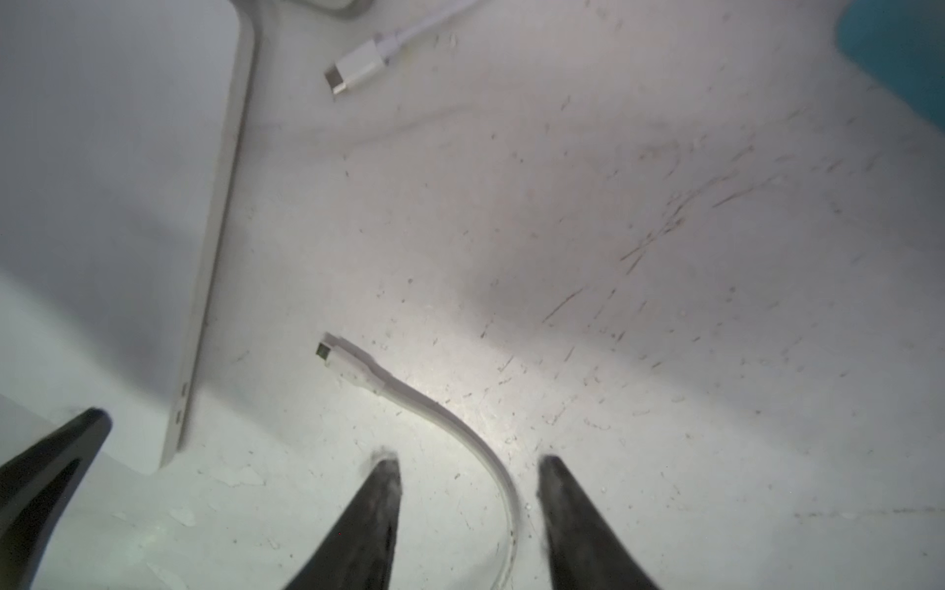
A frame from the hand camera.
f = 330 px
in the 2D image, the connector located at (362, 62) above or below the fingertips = Above
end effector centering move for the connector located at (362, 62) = Left by 42 mm / up by 104 mm
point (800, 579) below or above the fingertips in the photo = Below
